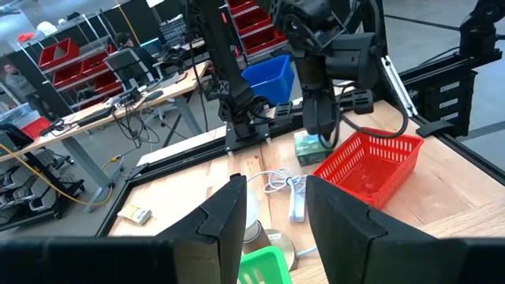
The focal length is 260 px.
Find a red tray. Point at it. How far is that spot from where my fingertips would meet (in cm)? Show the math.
Where the fingertips would meet: at (278, 188), depth ≈ 11.0 cm
Red tray: at (368, 166), depth ≈ 47.3 cm
Forward = object depth - fingertip depth = 47.3 - 11.0 = 36.3 cm
Right of the fingertips ≈ 20.2 cm
Down from the fingertips ≈ 2.3 cm
Total distance = √(forward² + right² + down²) = √(36.3² + 20.2² + 2.3²) = 41.6 cm
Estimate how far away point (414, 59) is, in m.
2.60
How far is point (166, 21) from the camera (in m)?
4.27
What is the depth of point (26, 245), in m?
0.04
